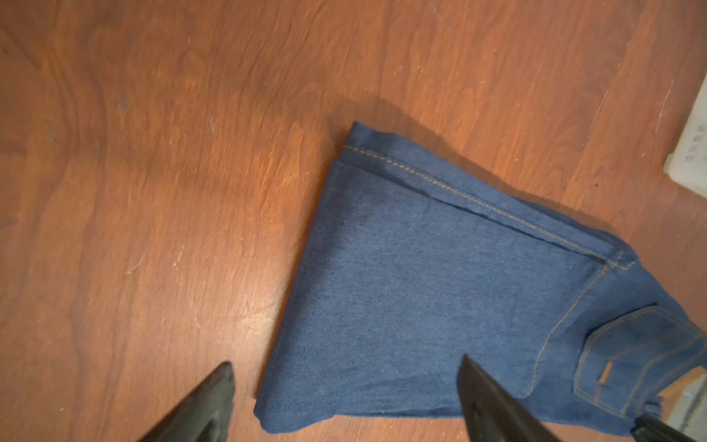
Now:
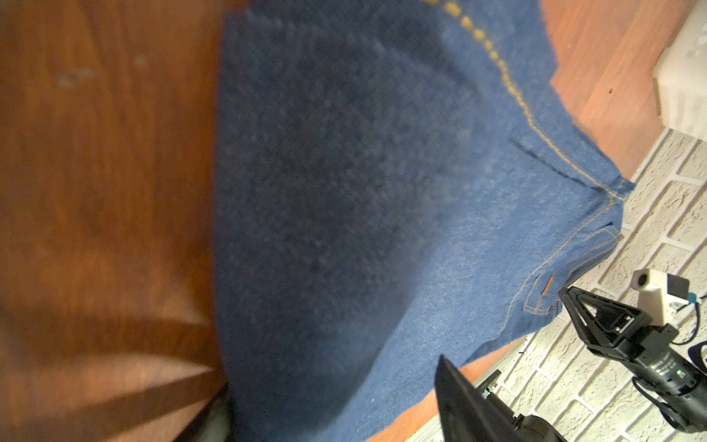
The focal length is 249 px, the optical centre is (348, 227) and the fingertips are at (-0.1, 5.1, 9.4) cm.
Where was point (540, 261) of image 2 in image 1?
[555, 318]
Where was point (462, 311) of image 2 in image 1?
[460, 330]
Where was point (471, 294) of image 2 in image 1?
[467, 317]
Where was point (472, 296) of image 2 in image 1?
[470, 321]
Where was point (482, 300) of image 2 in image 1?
[487, 334]
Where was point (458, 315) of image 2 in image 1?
[456, 333]
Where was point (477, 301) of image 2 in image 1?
[481, 333]
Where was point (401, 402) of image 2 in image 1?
[410, 394]
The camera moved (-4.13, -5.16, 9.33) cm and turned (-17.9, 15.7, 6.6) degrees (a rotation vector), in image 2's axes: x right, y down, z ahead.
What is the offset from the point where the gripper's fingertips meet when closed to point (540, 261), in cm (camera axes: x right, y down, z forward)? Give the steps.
Match in image 1: (555, 318)
Lens distortion: small
With the camera's turn undone = (555, 318) rotated by (17.9, -15.7, -6.6) degrees = (456, 213)
Parallax in x = 456 - 540 = -84 px
Pixels from centre = 456 - 348 = 108 px
Depth = (focal length × move right - pixels from centre × move ahead) / parallax = (249 × (-4.13) - 108 × 9.33) / (-84) = (-1028.37 - 1007.64) / (-84) = -2036.01 / (-84) = 24.2 cm
Right of the camera ≈ 18.7 cm
Down from the camera ≈ 3.1 cm
Offset = (right, down, depth) - fingertips = (18.7, 3.1, 24.2) - (-0.1, 5.1, 9.4) = (18.8, -2.0, 14.8) cm
Between the fingers? no
